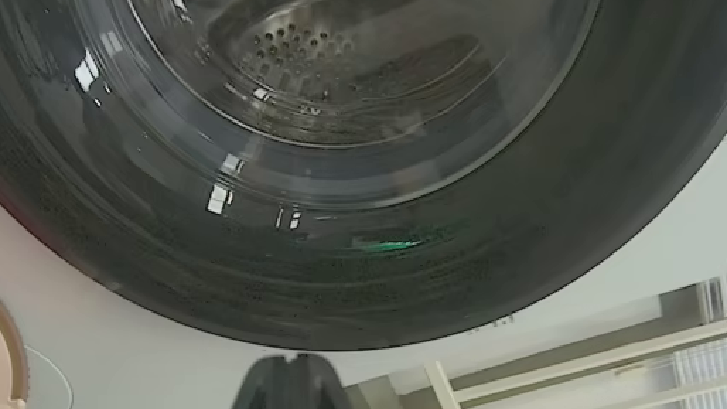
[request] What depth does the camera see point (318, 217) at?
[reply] 46.3 cm
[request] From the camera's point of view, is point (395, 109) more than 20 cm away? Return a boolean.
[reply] True
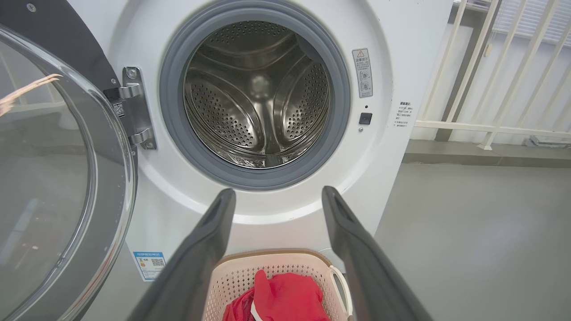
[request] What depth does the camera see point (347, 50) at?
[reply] 35.3 cm
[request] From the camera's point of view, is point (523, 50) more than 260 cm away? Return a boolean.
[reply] False
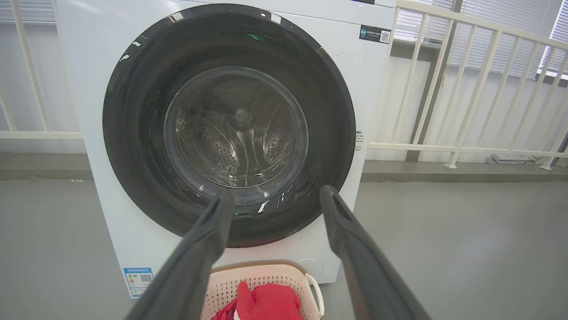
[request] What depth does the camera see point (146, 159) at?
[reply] 41.8 cm
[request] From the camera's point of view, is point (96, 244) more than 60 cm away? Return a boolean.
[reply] True
